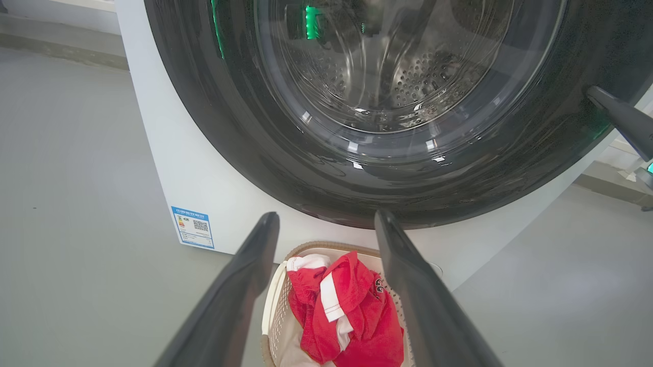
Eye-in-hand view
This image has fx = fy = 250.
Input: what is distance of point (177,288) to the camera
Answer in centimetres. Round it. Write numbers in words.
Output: Forty-eight centimetres
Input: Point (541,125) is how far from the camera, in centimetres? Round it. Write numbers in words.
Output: Twenty-six centimetres
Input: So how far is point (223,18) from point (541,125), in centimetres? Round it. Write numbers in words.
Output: Thirty-five centimetres
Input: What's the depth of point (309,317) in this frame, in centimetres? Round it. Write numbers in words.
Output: Forty centimetres
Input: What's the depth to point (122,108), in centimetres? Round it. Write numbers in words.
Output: Eighty-eight centimetres
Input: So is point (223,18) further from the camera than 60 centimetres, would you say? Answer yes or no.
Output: No
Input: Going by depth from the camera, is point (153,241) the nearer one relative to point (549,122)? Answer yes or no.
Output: No
